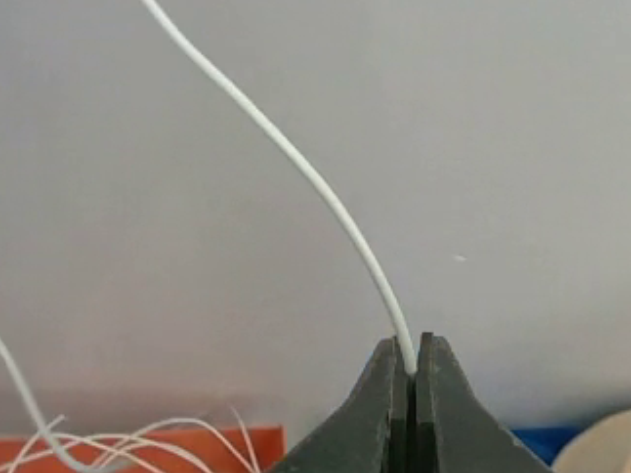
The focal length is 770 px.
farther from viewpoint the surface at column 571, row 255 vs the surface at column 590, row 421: surface at column 590, row 421
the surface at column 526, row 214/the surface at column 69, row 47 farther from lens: surface at column 526, row 214
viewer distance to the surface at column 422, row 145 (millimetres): 323
